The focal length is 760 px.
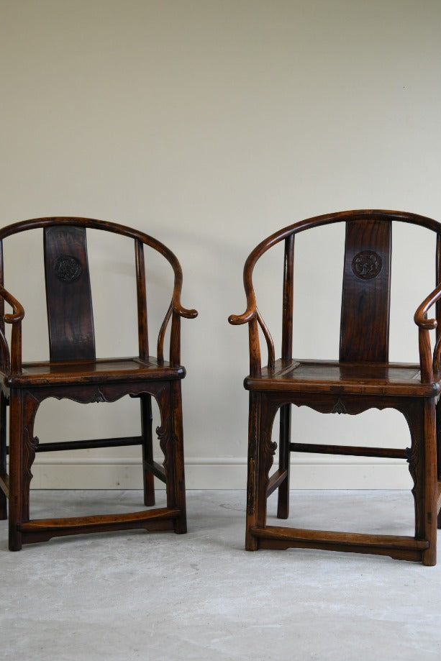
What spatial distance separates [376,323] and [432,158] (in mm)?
753

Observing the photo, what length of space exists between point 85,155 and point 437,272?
1.32 m

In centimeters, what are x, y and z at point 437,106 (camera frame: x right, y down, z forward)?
(76, -79, 268)

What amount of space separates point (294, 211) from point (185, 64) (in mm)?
657

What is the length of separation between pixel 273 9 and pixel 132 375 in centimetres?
147

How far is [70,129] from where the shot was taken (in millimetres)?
2731

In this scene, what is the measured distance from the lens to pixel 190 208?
108 inches

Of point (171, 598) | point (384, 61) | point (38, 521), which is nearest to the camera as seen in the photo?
point (171, 598)

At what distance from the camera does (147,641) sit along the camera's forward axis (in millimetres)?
1519

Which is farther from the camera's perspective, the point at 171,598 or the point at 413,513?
the point at 413,513

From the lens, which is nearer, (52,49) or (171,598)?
(171,598)

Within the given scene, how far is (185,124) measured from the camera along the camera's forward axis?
8.94 feet

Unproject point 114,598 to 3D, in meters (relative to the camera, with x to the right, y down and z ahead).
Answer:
(-0.25, 0.62, 1.74)

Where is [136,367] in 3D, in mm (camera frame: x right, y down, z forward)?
(-244, 108, 2195)

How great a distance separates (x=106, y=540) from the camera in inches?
85.6

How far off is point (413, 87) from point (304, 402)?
4.42 ft

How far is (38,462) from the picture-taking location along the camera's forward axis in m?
2.77

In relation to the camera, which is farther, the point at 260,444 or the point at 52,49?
the point at 52,49

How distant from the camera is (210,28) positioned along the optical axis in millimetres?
2718

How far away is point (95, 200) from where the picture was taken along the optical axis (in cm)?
274

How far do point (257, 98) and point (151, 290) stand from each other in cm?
79

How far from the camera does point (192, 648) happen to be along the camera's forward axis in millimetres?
1487

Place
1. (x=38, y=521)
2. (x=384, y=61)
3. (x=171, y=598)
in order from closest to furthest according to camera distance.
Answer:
(x=171, y=598), (x=38, y=521), (x=384, y=61)
